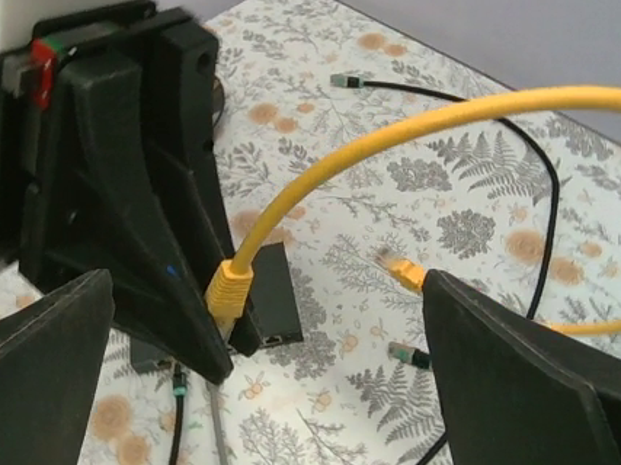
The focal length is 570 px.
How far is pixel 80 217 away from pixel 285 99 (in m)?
0.584

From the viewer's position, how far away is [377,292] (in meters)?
0.559

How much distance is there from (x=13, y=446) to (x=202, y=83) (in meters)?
0.133

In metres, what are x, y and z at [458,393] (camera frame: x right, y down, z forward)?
(0.031, 0.034, 0.123)

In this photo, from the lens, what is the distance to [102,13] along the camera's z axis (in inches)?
6.66

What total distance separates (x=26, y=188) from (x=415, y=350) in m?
0.393

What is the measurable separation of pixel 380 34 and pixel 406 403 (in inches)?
21.12

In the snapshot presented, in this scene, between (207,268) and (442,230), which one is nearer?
(207,268)

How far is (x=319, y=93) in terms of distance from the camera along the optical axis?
749mm

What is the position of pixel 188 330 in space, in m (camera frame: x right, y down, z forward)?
(-0.043, 0.035, 0.201)

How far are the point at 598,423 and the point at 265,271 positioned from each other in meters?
0.490

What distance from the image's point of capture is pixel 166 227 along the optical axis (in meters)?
0.189

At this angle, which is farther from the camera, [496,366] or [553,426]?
[496,366]

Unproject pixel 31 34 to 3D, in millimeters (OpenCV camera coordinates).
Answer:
(-79, -56, 154)

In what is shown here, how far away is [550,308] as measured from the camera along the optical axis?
1.752 feet

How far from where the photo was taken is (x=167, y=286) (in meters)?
0.192

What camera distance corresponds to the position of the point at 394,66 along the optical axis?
76.8 centimetres

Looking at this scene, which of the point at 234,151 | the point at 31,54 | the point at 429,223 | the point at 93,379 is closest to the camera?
the point at 93,379

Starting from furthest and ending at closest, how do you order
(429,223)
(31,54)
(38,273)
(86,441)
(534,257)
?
(429,223), (534,257), (86,441), (38,273), (31,54)

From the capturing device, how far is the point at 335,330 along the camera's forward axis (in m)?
0.539

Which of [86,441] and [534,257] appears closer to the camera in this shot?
[86,441]

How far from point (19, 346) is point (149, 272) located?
0.100m

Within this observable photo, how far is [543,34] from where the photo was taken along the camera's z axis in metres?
0.658
